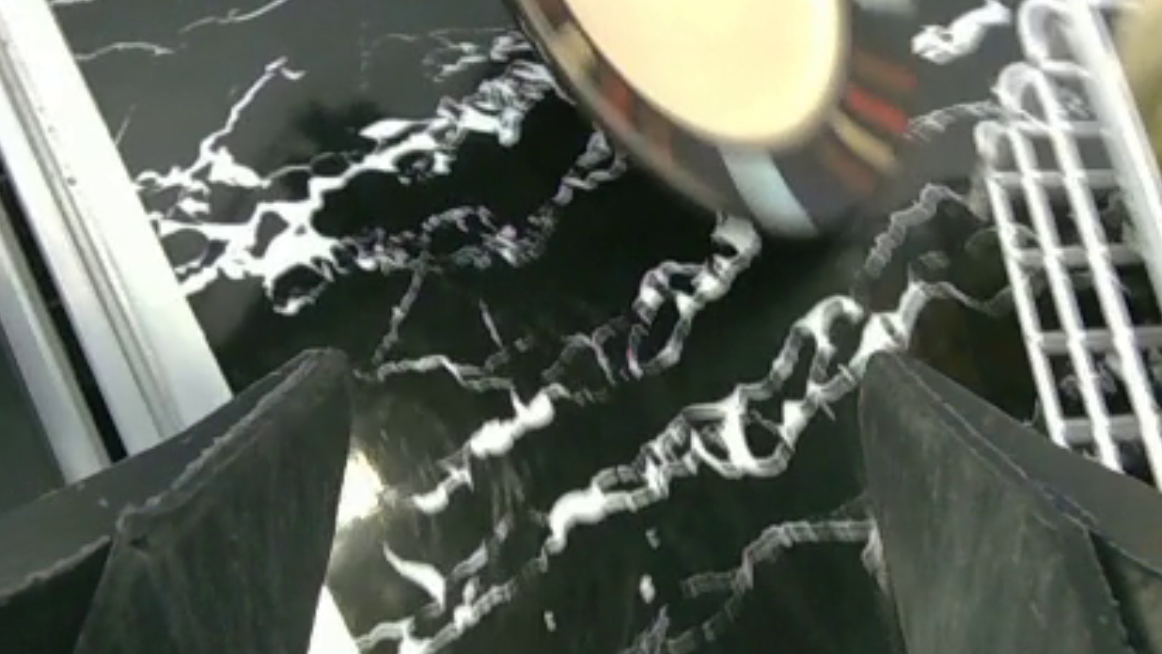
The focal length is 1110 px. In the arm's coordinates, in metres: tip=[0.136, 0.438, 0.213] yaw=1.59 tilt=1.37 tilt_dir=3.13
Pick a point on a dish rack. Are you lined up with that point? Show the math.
Dish rack: pixel (1126, 362)
Where the gripper would land if lowered vertically: (539, 623)
Offset right in the image ≈ 0.190 m
Offset up in the image ≈ 0.079 m
Image right, in the arm's axes = (cos(yaw), sin(yaw)) = (cos(1.59), sin(1.59)) = (-0.019, 1.000)
Image up, in the arm's axes = (-sin(yaw), cos(yaw)) = (-1.000, -0.019)
Move = offset right × image right + offset up × image up = 0.190 × (-0.019, 1.000) + 0.079 × (-1.000, -0.019) = (-0.083, 0.188) m
Goal = tip + move = (0.136, 0.438) + (-0.083, 0.188) = (0.053, 0.626) m
Length of the move = √((-0.083)² + 0.188²) = 0.206 m
Lined up (within 0.02 m)? 0.206 ≥ 0.02, so no
